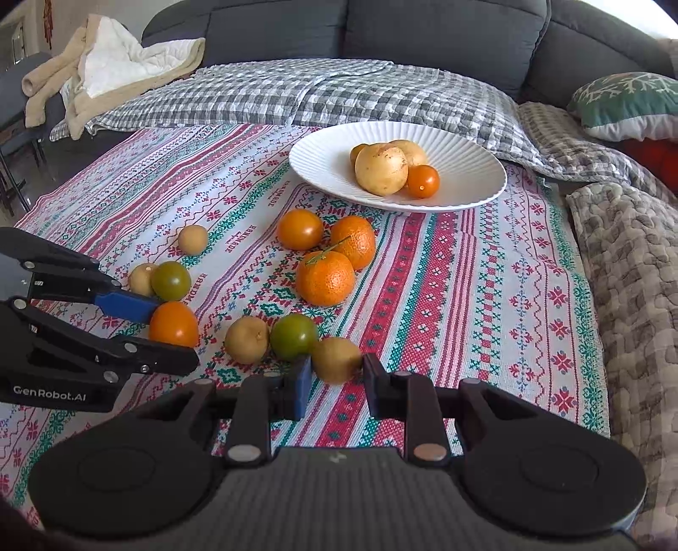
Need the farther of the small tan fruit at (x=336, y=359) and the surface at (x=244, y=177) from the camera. The surface at (x=244, y=177)
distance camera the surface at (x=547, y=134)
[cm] Approx. 41.0 centimeters
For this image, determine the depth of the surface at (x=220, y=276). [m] Approx. 0.226 meters
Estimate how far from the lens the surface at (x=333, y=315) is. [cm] Approx. 19.9 centimeters
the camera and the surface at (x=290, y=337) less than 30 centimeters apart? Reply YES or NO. YES
